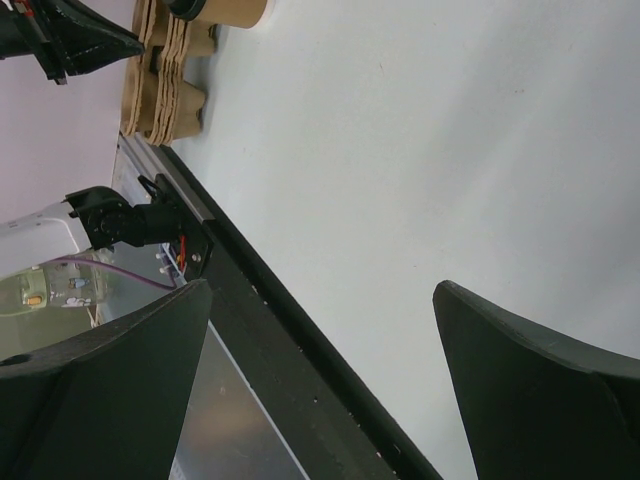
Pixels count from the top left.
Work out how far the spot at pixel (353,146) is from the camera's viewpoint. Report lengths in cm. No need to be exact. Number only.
37
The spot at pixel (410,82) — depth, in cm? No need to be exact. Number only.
32
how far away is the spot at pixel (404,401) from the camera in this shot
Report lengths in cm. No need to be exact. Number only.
35
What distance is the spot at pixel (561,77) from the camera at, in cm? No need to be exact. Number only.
24
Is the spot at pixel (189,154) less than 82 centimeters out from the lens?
yes
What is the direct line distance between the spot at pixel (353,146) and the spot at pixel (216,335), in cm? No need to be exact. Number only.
36
